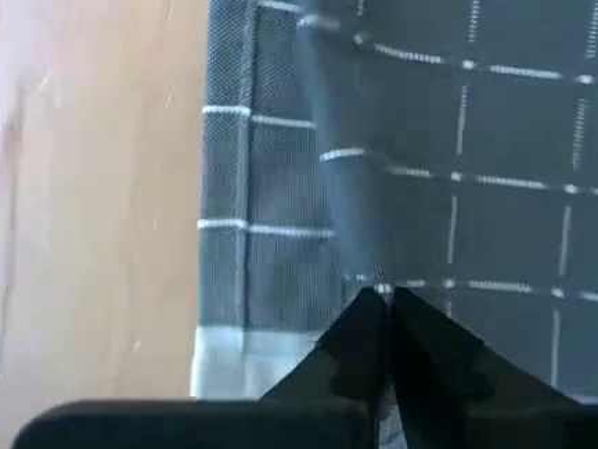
the point at column 486, row 420 range from camera: 4.9cm
the point at column 481, row 122 distance to camera: 12.0cm
distance from the point at column 486, row 420 to the point at column 259, row 266: 7.7cm
the point at column 424, row 250 camera depth: 11.8cm
camera range to the point at column 575, row 103: 11.5cm
lens-to-point at column 129, row 24 distance: 13.8cm
dist the point at column 129, row 24 to the point at column 481, row 122: 10.6cm
